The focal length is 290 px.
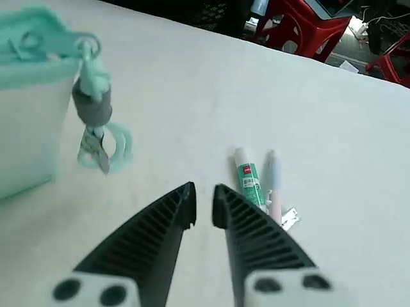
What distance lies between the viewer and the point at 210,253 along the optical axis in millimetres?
296

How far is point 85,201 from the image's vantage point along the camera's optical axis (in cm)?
28.8

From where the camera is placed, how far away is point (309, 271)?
81 millimetres

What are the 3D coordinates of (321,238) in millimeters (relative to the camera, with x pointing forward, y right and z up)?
(335, 127, -98)

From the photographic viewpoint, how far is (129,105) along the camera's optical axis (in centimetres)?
35.0

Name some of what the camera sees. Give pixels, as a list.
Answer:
- pale pen (275, 178)
- pouch (29, 128)
- glue stick (249, 180)

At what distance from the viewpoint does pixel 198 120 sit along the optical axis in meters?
0.364

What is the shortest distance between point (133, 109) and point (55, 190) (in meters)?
0.125

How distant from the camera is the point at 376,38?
173.9cm

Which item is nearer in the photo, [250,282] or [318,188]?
[250,282]

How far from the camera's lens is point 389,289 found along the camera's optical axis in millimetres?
327

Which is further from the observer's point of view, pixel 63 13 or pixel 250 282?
pixel 63 13

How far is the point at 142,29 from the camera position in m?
0.416

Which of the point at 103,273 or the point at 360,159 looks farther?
the point at 360,159

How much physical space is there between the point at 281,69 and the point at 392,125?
0.641 feet

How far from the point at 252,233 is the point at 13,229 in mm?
255

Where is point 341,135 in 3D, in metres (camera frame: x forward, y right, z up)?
(0.417, 0.187, 0.027)

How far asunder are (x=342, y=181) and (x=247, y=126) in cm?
14.3
